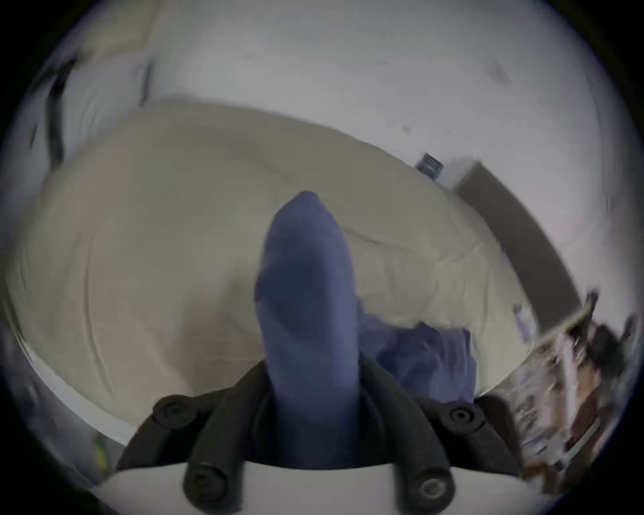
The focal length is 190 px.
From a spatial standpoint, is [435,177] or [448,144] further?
[435,177]

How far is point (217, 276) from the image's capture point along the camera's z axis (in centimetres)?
20.1

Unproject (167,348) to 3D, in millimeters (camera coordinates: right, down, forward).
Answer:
(-155, 90, 135)

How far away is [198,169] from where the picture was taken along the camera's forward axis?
283 millimetres

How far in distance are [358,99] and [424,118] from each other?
1.340 feet

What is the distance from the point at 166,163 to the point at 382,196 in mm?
521

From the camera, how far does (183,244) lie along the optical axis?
203 millimetres

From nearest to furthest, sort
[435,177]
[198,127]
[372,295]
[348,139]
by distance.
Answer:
1. [372,295]
2. [198,127]
3. [348,139]
4. [435,177]

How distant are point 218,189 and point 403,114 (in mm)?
1074

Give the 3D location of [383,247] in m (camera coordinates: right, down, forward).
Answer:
(0.115, -0.021, 0.345)

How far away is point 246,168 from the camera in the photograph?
0.329 m

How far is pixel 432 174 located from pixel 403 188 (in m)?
0.761

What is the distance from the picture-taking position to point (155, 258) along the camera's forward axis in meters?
0.177

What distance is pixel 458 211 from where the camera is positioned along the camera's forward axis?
0.761m

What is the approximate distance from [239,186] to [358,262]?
23.9 cm

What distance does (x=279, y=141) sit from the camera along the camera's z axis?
468mm

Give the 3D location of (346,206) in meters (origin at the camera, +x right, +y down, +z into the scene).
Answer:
(0.048, -0.105, 0.374)

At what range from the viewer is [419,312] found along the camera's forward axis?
0.284 meters

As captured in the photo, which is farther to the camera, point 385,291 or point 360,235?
point 360,235

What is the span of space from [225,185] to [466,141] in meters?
1.415

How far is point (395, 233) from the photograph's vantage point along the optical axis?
1.279 feet

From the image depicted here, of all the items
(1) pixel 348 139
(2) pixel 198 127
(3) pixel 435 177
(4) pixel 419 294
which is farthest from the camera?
(3) pixel 435 177

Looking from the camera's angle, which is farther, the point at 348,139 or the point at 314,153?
the point at 348,139
